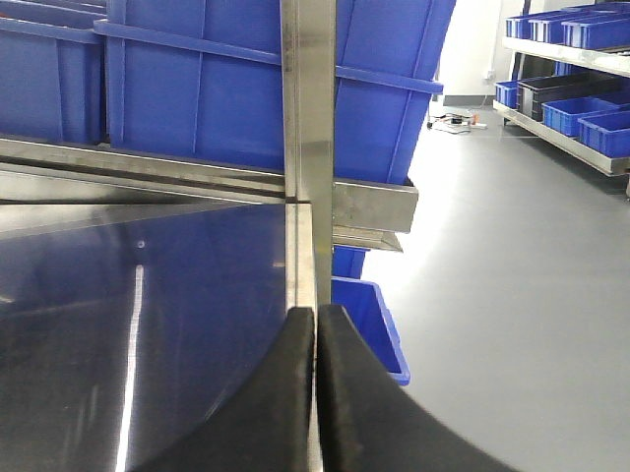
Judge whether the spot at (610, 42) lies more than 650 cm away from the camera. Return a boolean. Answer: False
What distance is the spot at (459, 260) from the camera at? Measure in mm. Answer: 2143 mm
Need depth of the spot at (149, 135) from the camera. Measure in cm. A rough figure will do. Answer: 71 cm
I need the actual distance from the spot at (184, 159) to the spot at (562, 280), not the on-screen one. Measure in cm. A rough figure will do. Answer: 179 cm
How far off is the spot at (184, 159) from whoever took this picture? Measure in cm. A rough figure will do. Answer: 69 cm
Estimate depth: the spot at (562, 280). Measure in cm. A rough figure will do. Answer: 199 cm
